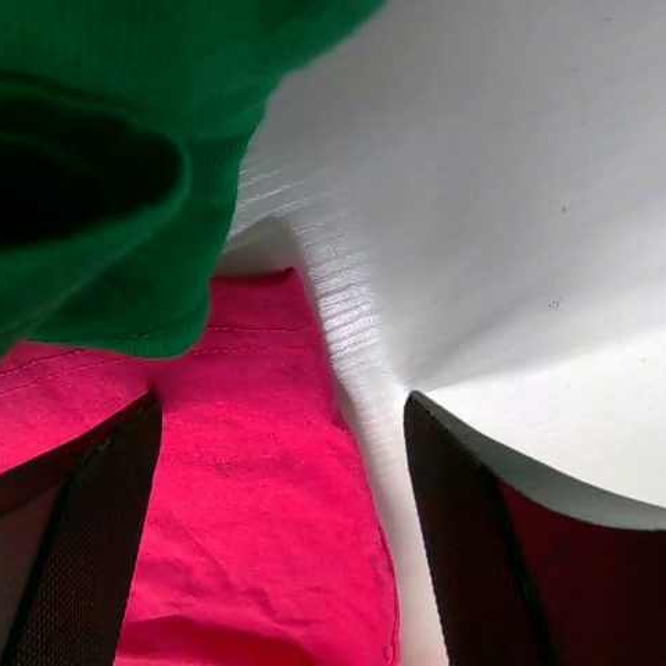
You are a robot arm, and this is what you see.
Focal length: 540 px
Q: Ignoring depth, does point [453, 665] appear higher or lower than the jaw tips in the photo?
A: In the photo, point [453, 665] appears lower than the jaw tips.
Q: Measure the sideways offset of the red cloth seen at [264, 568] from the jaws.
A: Around 0.7 cm left.
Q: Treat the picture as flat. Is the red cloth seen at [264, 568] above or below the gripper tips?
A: The red cloth seen at [264, 568] appears below the gripper tips in the picture.
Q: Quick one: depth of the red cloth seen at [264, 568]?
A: The camera is 20.3 cm from the red cloth seen at [264, 568].
